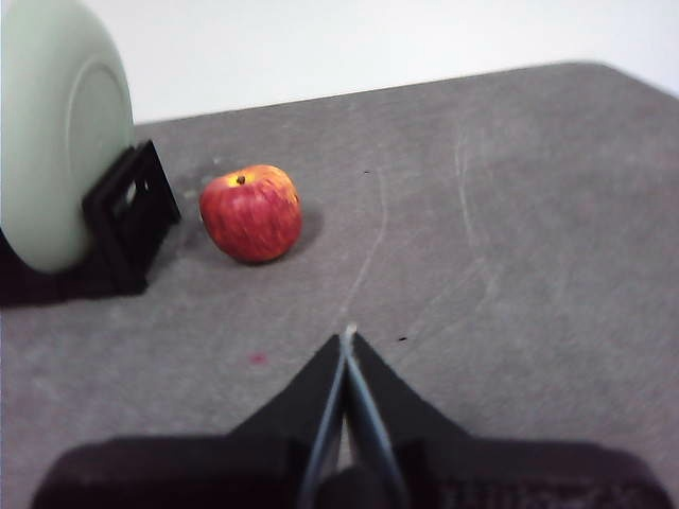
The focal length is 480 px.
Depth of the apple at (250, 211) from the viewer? Approx. 340 millimetres.
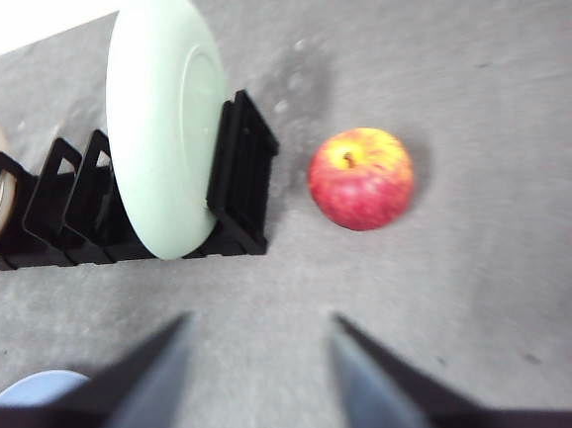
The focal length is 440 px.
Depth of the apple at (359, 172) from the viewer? Approx. 305 millimetres.
